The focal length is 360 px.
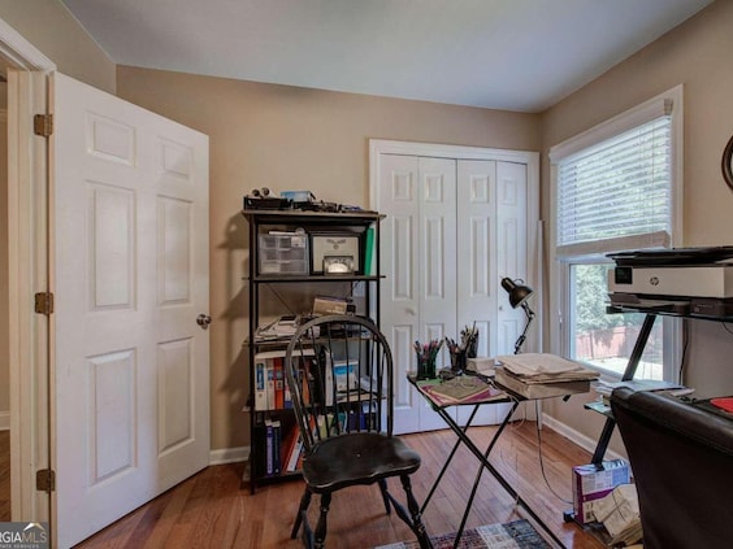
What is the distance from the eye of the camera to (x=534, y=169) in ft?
9.28

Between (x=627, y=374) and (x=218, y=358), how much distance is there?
2.34 metres

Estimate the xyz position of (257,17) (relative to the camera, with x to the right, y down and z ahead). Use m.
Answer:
(-0.53, -1.28, 1.82)

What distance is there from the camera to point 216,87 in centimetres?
239

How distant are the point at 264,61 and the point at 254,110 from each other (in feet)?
1.08

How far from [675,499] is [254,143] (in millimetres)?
2570

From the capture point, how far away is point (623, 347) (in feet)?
7.25

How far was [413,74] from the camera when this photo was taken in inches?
91.0

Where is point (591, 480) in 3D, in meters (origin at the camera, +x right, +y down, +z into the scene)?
(1.08, 0.98, 1.66)

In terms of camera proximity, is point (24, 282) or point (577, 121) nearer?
point (24, 282)

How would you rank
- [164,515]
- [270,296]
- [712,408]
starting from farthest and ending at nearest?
[270,296], [164,515], [712,408]

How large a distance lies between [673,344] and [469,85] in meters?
2.00

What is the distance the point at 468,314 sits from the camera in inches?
108

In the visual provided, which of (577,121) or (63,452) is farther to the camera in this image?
(577,121)

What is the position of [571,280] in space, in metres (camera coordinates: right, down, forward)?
(1.53, 0.05, 2.62)

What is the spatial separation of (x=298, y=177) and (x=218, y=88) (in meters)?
0.74

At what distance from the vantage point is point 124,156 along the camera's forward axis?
186cm

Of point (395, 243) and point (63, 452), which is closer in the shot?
point (63, 452)

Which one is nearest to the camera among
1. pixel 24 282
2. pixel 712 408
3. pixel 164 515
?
pixel 712 408

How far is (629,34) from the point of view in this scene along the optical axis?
1860 millimetres

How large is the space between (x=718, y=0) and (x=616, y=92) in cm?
58

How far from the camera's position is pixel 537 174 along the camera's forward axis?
2829 millimetres

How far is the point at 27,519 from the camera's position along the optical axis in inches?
63.8
